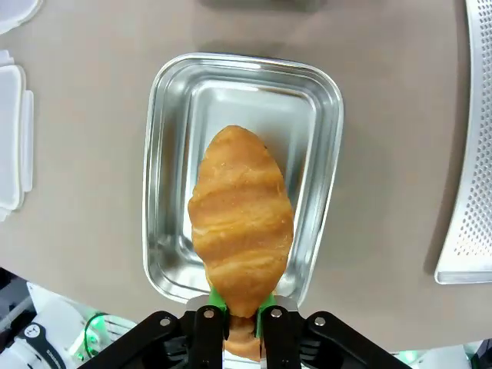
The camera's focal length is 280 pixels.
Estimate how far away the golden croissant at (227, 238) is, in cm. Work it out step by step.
Actual span ≈ 4.2 cm
Edge pixels: (191, 229), (288, 254)
Span in the image = √((288 - 191)² + (254 - 229)²) = 100 px
Distance = focal length × actual span / span in the image = 280 × 4.2 / 100 = 11.8 cm
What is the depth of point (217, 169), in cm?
11.4
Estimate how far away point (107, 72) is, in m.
0.22
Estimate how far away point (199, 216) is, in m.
0.12
